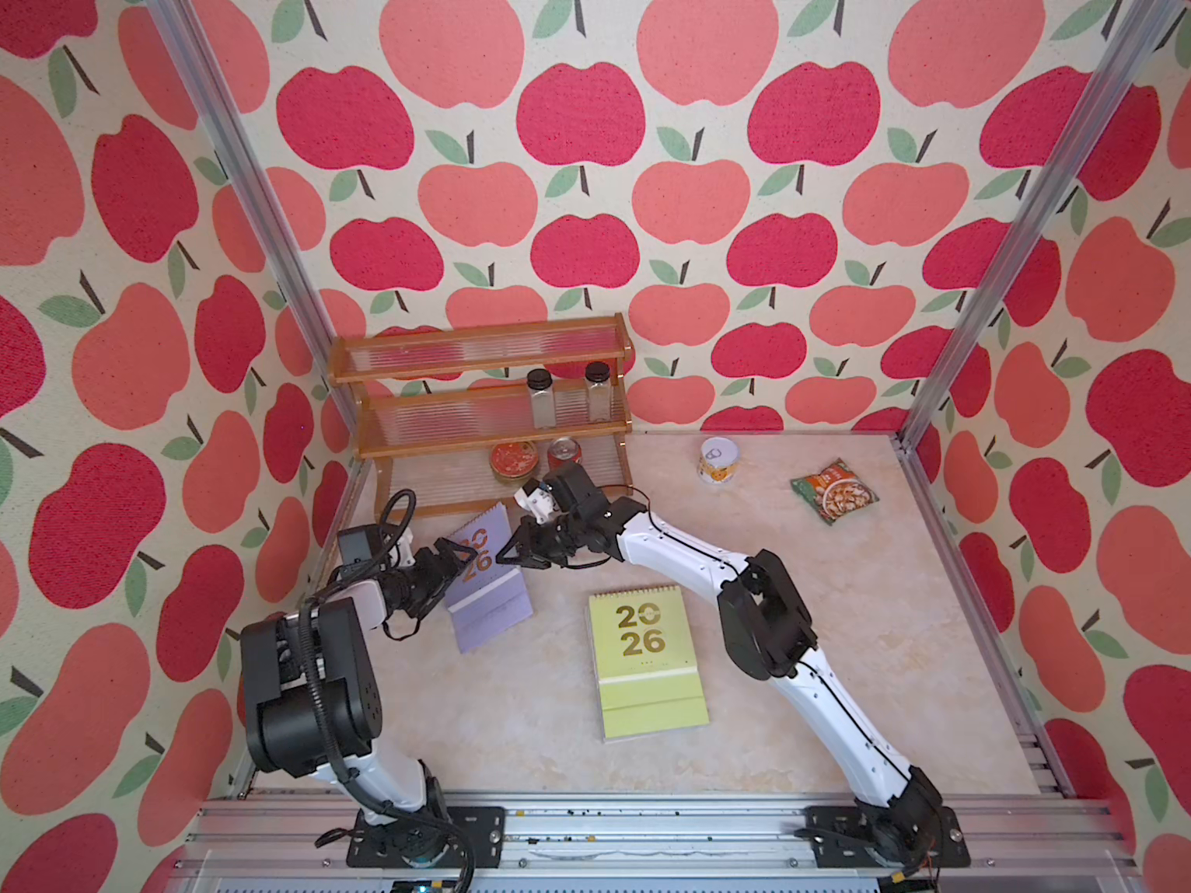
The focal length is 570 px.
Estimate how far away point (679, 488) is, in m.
1.148
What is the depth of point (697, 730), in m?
0.836
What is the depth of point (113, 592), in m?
0.632
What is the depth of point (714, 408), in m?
1.220
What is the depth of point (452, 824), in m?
0.761
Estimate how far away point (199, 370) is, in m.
0.759
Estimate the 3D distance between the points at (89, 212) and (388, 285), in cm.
44.5
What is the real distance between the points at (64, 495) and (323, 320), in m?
0.566
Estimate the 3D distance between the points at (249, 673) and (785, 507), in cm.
91.5
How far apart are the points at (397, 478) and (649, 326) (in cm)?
58.6
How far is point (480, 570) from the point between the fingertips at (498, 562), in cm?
4.0
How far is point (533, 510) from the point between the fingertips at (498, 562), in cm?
11.0
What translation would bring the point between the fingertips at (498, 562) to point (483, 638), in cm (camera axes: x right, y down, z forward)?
-2.1, 12.1, -1.6
